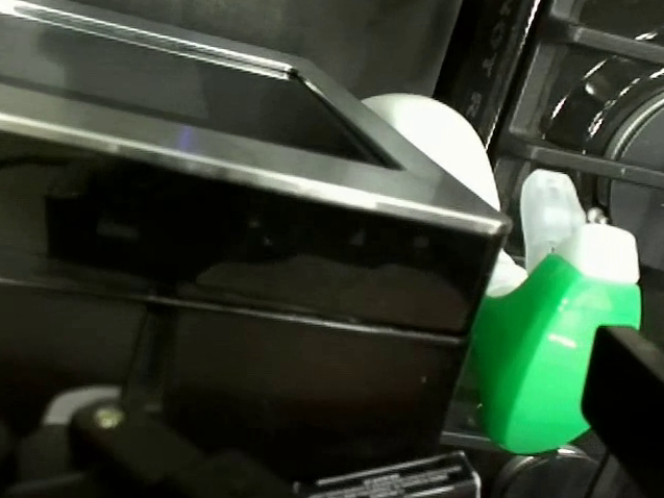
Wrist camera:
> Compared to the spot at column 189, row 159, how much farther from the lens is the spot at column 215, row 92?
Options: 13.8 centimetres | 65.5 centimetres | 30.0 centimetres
13.8 centimetres
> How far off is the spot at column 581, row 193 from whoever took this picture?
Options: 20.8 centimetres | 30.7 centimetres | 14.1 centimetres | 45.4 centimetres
45.4 centimetres
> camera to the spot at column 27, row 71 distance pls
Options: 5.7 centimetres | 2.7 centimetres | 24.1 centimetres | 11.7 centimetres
24.1 centimetres
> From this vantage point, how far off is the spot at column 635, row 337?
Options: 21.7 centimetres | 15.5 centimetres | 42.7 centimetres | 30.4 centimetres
15.5 centimetres
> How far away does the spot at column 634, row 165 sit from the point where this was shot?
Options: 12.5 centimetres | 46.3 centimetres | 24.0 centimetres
46.3 centimetres
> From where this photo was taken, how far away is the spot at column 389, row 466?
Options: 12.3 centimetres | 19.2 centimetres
19.2 centimetres
